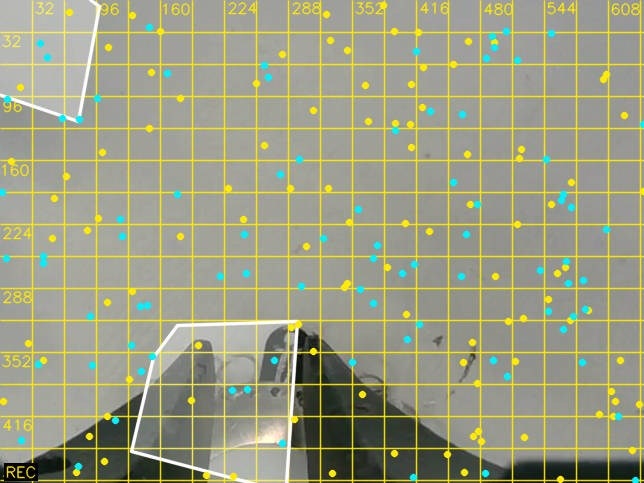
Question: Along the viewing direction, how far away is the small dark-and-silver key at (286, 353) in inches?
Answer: 10.8 inches.

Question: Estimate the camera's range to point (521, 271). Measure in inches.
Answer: 11.3 inches.

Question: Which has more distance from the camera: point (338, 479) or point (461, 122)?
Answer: Point (461, 122).

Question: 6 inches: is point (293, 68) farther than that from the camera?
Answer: Yes.

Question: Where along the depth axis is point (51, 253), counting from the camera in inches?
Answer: 12.1 inches.

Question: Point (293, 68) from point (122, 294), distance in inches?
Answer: 6.1 inches.

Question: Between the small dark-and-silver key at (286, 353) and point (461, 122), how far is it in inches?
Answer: 5.9 inches.

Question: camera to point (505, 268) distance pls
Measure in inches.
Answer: 11.3 inches.

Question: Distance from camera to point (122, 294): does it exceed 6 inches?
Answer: Yes.

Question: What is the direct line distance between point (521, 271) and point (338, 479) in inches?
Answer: 8.8 inches.

